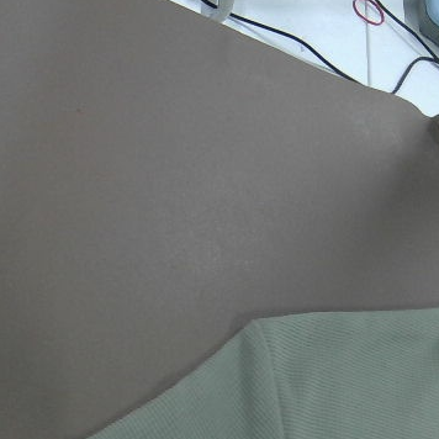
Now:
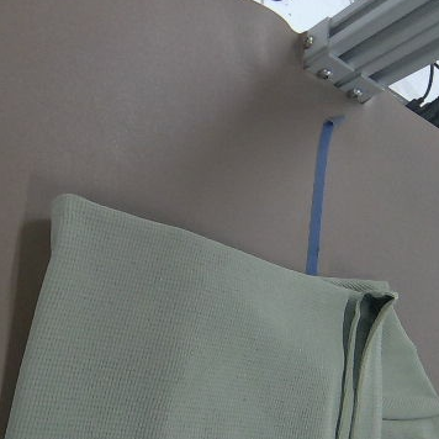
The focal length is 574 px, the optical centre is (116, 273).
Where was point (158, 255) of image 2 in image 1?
[327, 354]
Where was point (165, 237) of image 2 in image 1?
[332, 333]
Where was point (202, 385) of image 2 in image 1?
out of view
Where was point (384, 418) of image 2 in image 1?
out of view
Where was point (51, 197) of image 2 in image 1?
[206, 296]
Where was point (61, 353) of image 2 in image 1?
out of view
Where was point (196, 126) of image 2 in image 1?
[344, 214]
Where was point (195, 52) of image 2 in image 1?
[330, 143]
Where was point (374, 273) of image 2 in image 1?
out of view
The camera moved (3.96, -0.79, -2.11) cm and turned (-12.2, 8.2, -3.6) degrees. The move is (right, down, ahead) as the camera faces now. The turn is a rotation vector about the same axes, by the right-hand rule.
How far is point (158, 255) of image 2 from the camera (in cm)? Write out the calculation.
Match in image 1: (327, 354)
Lens distortion: small
Corrected for the turn = (327, 354) rotated by (12.2, -8.2, 3.6) degrees = (235, 240)
Shift in x = 235 - 158 = 77 px
Pixels from centre = 235 - 116 = 119 px
Depth = (focal length * move right - pixels from centre * move ahead) / shift = (574 * 3.96 - 119 * (-2.11)) / 77 = (2273.04 - (-251.09)) / 77 = 2524.13 / 77 = 32.8 cm
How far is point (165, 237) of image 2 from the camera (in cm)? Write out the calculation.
Match in image 1: (332, 333)
Lens distortion: small
Corrected for the turn = (332, 333) rotated by (12.2, -8.2, 3.6) degrees = (242, 221)
Shift in x = 242 - 165 = 77 px
Pixels from centre = 242 - 116 = 126 px
Depth = (focal length * move right - pixels from centre * move ahead) / shift = (574 * 3.96 - 126 * (-2.11)) / 77 = (2273.04 - (-265.86)) / 77 = 2538.9 / 77 = 33.0 cm
